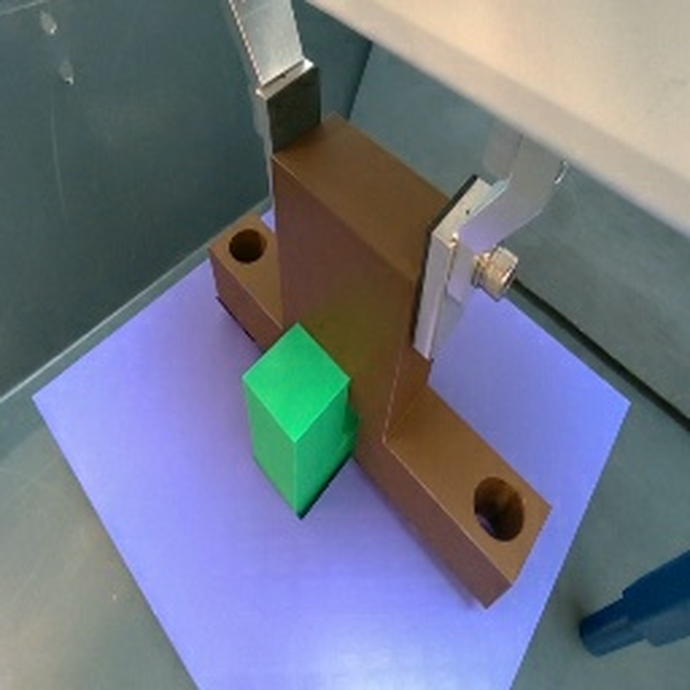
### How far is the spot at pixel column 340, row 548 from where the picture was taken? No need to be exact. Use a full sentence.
The spot at pixel column 340, row 548 has a depth from the camera of 0.19 metres.

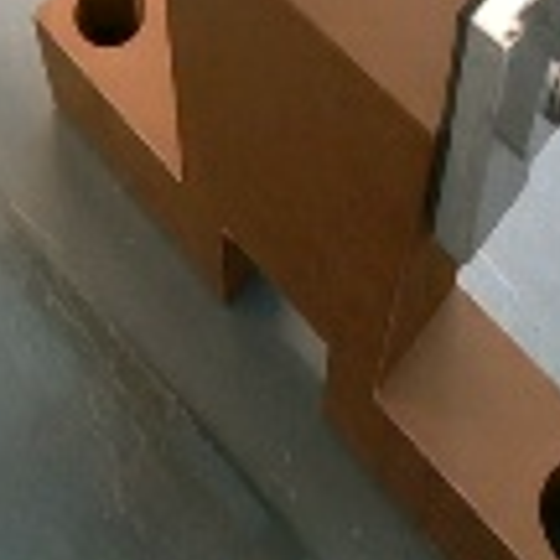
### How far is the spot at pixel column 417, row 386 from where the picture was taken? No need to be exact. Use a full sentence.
The spot at pixel column 417, row 386 has a depth from the camera of 0.18 metres.

